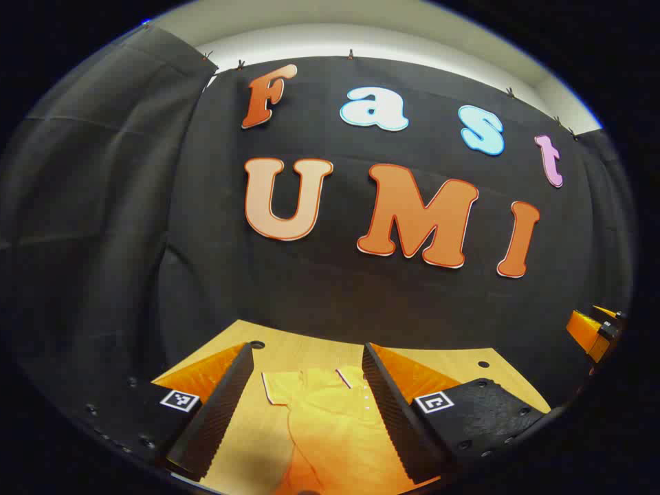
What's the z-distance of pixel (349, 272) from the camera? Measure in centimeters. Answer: 69.2 centimetres
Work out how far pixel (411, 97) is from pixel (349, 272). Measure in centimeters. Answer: 79.5 centimetres
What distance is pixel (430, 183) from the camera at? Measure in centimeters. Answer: 63.4 centimetres
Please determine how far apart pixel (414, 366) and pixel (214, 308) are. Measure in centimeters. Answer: 80.5 centimetres
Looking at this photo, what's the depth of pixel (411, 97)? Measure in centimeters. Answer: 61.9 centimetres
